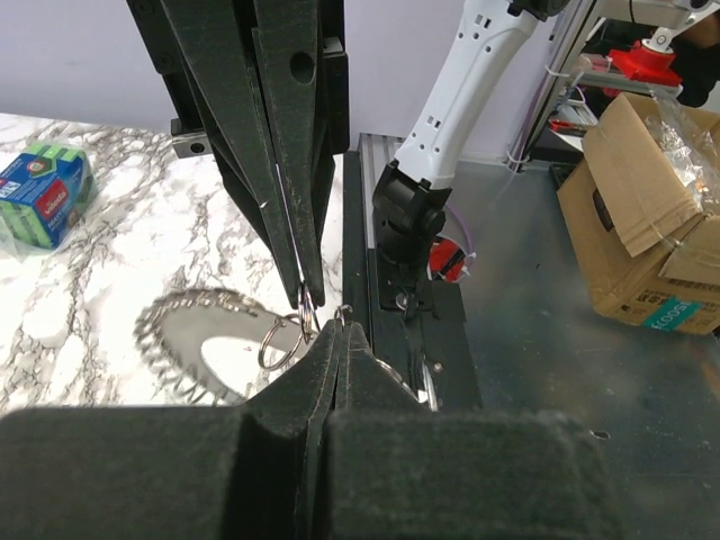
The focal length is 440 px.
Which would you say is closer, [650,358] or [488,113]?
[650,358]

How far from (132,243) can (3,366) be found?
0.653 ft

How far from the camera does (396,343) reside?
541mm

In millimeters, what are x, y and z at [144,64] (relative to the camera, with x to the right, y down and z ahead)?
(-354, -341, 706)

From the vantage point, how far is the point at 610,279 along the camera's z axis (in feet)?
1.929

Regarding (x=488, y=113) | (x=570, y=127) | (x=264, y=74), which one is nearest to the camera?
(x=264, y=74)

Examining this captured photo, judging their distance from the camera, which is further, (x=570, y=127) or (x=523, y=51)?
(x=570, y=127)

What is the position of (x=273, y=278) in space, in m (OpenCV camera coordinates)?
(-0.117, 0.004, 0.577)

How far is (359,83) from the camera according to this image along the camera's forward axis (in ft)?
2.469

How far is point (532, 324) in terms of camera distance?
592mm

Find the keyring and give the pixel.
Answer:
[267,342]

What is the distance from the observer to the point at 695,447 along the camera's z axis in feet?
1.678

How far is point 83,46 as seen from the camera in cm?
68.5

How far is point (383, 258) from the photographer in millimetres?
612

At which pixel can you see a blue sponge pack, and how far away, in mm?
[44,191], 515 mm

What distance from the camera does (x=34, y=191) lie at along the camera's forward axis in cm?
51.2

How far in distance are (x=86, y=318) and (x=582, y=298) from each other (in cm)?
64.7

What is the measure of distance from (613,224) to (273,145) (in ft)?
1.936

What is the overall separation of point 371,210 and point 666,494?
513 mm
